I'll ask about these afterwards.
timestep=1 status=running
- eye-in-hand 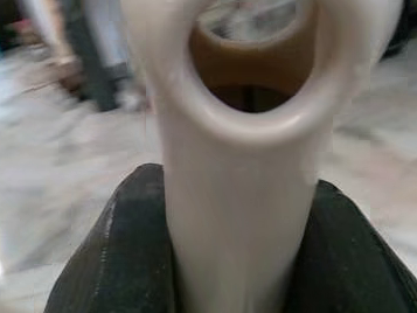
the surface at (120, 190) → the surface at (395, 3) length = 5.4 centimetres
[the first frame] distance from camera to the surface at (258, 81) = 6.5 centimetres
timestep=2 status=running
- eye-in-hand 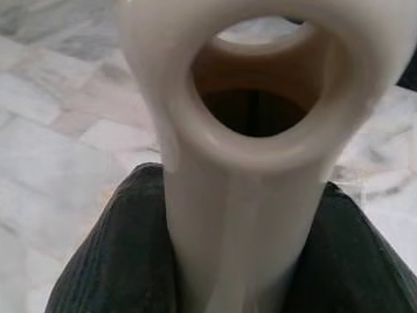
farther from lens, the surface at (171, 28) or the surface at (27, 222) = The surface at (27, 222)
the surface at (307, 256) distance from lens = 7.2 centimetres
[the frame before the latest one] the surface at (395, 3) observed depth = 7.4 centimetres
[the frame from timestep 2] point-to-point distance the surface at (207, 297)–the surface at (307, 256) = 1.6 centimetres
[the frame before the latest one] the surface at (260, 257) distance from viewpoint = 6.6 centimetres
